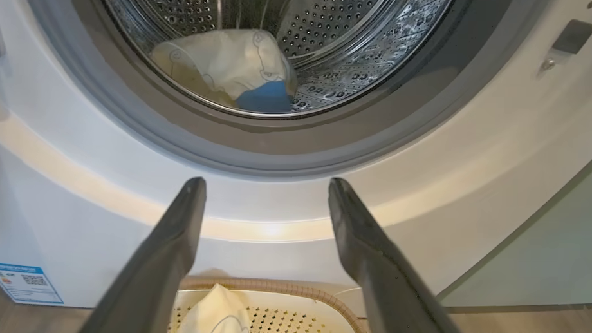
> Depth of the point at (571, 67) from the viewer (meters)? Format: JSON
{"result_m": 0.239}
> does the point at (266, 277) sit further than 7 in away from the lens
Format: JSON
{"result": true}
